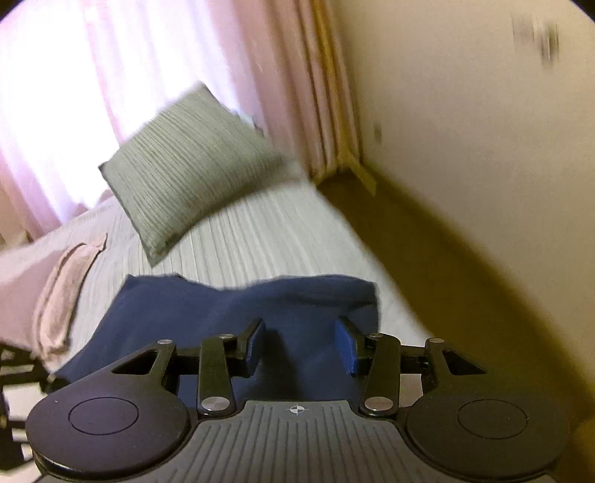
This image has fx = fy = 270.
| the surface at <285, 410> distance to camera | 56 millimetres |
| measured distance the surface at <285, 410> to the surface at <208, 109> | 810 millimetres |
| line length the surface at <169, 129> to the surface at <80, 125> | 1079 millimetres |
